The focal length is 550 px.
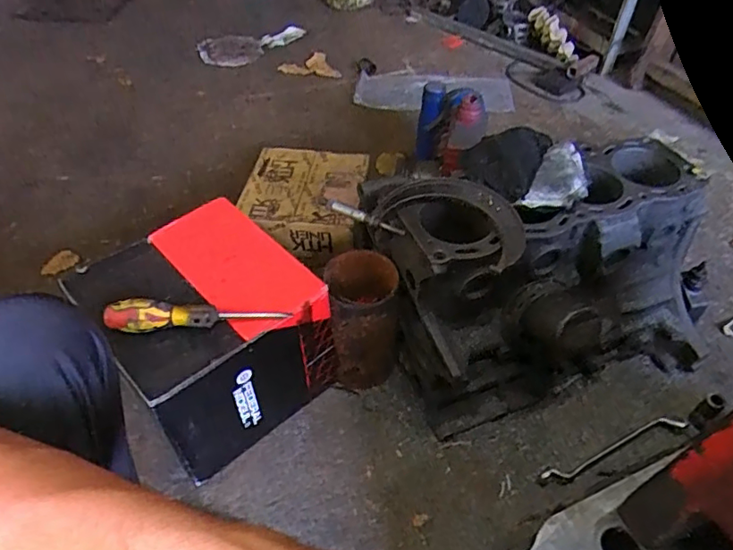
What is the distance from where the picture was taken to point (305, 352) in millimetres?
689

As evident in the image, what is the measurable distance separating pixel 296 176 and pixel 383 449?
423 mm

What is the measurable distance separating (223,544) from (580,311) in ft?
1.640

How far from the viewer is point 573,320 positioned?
61.8cm

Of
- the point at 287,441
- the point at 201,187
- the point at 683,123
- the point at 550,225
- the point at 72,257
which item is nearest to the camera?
the point at 550,225

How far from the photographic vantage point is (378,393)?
78.5 cm

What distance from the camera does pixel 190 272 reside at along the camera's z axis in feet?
2.210

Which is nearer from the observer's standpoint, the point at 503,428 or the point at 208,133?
the point at 503,428

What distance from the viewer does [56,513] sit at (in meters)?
0.227

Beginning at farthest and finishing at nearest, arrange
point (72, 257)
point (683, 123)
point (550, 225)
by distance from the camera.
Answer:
1. point (683, 123)
2. point (72, 257)
3. point (550, 225)

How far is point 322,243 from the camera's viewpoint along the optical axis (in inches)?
31.52

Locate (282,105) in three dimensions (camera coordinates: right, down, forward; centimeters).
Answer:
(-19.5, -39.2, 127.2)

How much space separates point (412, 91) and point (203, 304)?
877mm

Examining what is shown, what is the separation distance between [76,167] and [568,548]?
3.823 ft

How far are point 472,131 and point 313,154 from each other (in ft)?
0.927

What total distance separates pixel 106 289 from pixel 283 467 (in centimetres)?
31.8

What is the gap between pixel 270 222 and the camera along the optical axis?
79.1 cm

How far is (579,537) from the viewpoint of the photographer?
0.297 meters

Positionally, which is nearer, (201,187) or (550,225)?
(550,225)

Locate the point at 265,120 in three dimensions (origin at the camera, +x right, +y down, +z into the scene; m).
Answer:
(-0.222, -0.340, 1.213)

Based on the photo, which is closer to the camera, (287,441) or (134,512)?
(134,512)

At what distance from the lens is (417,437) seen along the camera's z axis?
0.737 metres

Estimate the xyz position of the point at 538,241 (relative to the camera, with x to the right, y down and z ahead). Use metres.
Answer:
(0.195, -0.038, 0.623)
